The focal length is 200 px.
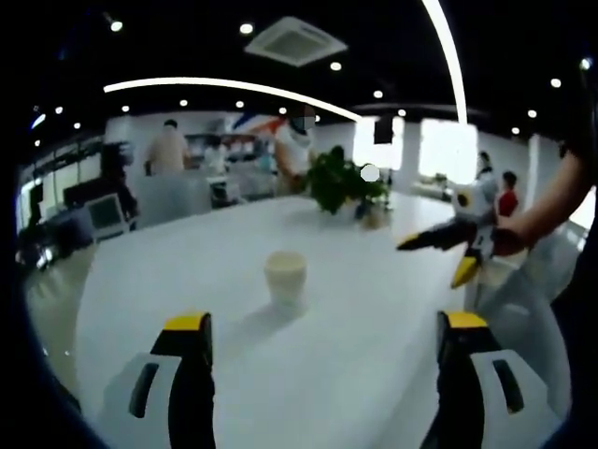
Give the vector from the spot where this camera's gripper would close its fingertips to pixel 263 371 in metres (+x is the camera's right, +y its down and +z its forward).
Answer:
(-0.078, 0.156, 0.105)

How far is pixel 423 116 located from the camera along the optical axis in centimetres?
409.7

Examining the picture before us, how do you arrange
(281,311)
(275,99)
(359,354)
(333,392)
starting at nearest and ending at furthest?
(333,392)
(359,354)
(281,311)
(275,99)

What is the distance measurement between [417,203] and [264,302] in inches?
57.79

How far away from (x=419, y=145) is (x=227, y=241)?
5.273 meters

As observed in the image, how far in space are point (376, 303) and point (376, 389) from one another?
0.665 feet

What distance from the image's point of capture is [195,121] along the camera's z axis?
360.3cm

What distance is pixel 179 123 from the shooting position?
3.338m

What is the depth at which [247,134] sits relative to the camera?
4626 mm

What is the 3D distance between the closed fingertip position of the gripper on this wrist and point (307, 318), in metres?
0.252

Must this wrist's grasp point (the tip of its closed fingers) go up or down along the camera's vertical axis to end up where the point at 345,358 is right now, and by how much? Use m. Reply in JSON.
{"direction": "down", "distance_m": 0.150}

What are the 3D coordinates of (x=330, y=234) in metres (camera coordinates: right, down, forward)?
(0.042, 0.016, 0.755)

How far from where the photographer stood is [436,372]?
0.212m

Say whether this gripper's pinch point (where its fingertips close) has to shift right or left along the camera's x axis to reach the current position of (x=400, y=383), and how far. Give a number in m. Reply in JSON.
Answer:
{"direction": "right", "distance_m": 0.121}

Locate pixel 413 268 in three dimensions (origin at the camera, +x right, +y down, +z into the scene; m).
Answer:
(0.273, 0.112, 0.523)

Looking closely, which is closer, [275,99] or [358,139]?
[275,99]

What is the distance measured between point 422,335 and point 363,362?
12.9 centimetres

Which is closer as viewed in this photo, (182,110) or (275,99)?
(182,110)

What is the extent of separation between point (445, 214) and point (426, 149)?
415.6cm

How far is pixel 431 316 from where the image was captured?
1.110 ft

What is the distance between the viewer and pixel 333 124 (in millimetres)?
5687

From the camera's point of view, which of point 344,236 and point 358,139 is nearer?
point 344,236

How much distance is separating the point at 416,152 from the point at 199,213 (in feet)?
16.896

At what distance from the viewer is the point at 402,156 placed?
4.758 metres

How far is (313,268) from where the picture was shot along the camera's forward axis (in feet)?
1.699

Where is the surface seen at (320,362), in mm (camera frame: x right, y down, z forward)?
(1, 201, 255)

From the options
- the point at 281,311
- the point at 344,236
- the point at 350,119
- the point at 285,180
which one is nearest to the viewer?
the point at 281,311
